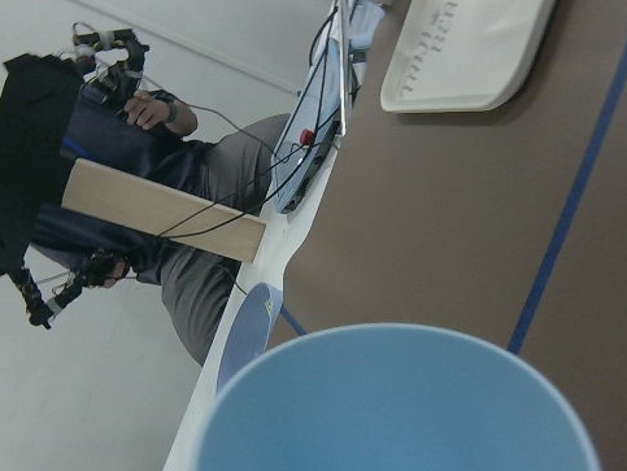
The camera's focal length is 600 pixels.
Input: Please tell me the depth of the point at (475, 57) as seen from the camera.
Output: Close to 46.4 cm.
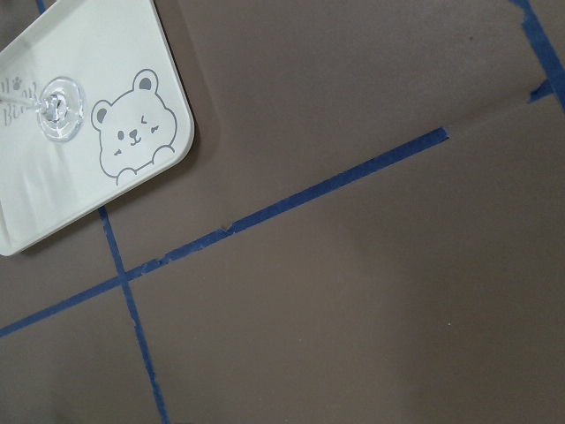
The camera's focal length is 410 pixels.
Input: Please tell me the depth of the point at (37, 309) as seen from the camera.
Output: Close to 46.5 cm.
